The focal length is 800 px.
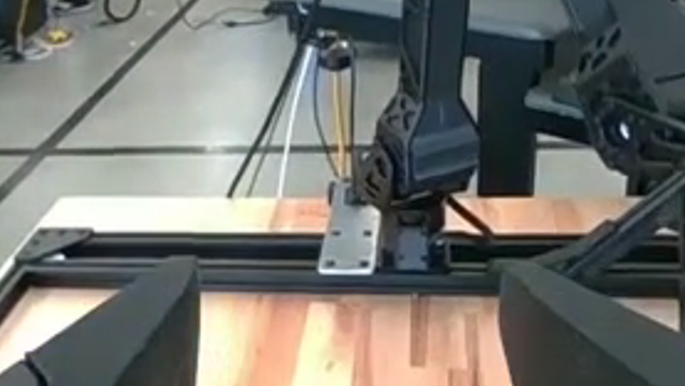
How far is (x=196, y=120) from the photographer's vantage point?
3.367 metres

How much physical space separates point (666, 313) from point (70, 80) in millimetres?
3654

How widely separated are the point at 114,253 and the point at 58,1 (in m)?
4.640

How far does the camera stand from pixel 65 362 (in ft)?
0.242

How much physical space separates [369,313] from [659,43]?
0.356 metres

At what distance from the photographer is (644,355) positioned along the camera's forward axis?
0.080m

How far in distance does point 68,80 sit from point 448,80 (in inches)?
142.30

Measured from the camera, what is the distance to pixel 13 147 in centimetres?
321.0

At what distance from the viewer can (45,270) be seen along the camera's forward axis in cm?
74.2

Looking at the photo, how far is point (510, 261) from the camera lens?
2.319ft

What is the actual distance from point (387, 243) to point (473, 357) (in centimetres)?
13.1

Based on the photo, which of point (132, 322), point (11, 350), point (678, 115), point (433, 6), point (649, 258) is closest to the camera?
point (132, 322)

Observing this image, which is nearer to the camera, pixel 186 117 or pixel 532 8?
pixel 532 8

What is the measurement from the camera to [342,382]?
0.618 meters

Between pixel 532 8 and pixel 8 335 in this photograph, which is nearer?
pixel 8 335

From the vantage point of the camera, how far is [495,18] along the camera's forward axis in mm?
980

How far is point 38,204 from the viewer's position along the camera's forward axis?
2.767 meters

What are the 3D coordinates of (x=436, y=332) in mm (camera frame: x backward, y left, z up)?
(-667, -75, -113)

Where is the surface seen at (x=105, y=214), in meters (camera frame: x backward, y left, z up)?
(-0.854, 0.258, -0.022)

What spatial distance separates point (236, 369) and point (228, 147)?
253.8 centimetres

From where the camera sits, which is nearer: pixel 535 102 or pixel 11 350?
pixel 11 350

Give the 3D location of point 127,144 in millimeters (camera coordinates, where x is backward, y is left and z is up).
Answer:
(-3163, 870, 195)

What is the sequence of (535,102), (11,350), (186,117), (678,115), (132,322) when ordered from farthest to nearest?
(186,117) > (535,102) > (11,350) > (678,115) > (132,322)
